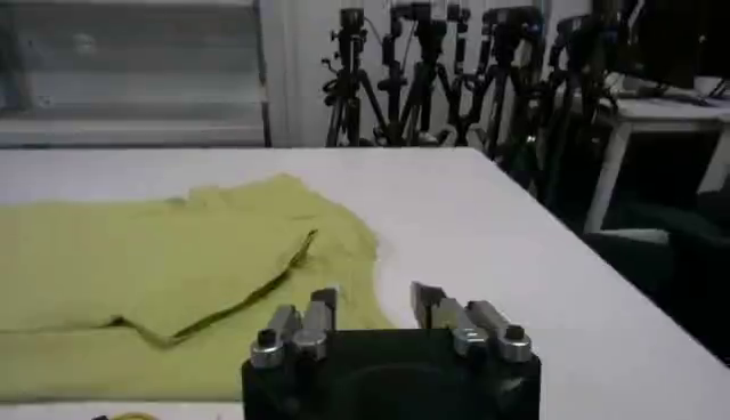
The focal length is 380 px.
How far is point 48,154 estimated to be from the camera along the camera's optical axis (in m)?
0.681

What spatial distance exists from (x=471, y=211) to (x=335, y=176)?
0.738ft

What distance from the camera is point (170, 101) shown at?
4.594 ft

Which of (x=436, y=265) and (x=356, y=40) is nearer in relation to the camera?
(x=436, y=265)

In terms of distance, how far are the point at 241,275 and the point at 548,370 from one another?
10.66 inches

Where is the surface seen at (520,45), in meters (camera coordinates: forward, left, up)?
(1.283, -0.517, 0.588)

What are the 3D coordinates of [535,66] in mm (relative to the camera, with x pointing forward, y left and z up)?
(1175, -520, 470)

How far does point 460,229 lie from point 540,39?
0.955 metres

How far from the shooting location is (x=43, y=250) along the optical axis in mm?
394

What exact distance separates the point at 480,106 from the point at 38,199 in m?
1.360

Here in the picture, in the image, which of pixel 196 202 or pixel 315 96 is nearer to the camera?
pixel 196 202

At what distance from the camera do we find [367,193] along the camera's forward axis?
1.803 feet

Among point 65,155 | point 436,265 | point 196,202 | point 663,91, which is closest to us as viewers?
point 436,265

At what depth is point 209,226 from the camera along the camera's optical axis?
1.447 ft

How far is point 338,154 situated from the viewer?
70.5cm

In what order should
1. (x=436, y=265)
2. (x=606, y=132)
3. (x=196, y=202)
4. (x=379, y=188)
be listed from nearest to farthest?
(x=436, y=265)
(x=196, y=202)
(x=379, y=188)
(x=606, y=132)

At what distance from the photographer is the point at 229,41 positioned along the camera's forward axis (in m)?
1.341

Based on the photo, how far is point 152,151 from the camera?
0.705 m

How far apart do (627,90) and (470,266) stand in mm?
1658

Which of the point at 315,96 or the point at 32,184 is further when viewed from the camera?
the point at 315,96

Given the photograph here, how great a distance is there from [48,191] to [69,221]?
0.452 ft

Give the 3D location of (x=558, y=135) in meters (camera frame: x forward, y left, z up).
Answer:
(1.309, -0.657, 0.285)

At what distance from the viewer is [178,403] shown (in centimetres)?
24.3
